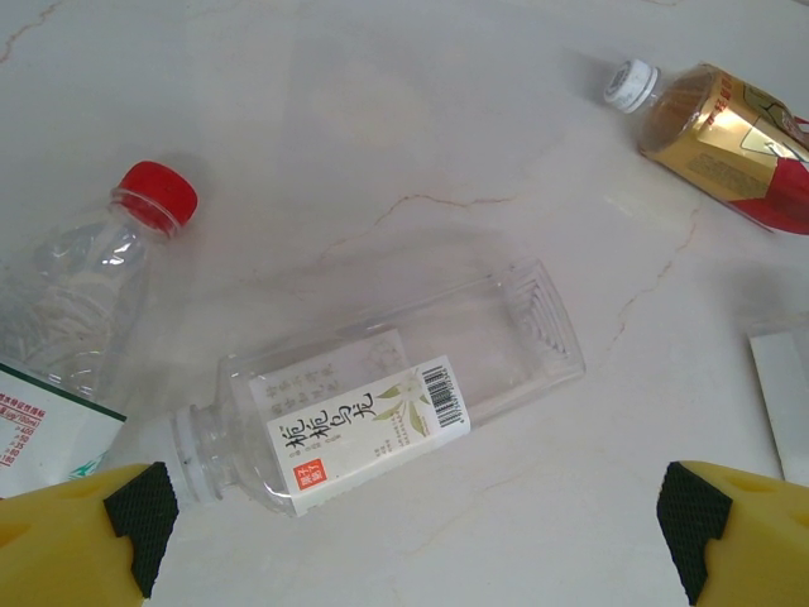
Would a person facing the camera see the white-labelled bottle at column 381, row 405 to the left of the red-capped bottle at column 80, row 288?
yes
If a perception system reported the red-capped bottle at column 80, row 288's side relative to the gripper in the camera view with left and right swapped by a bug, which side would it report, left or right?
right
